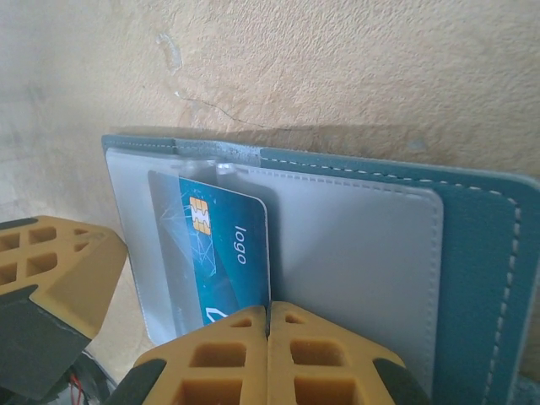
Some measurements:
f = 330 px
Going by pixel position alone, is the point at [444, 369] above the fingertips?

no

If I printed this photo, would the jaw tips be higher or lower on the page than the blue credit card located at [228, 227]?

lower

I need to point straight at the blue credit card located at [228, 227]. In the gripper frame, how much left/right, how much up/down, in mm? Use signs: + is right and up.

[-12, 23]

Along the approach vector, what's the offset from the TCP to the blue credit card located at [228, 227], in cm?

1.2

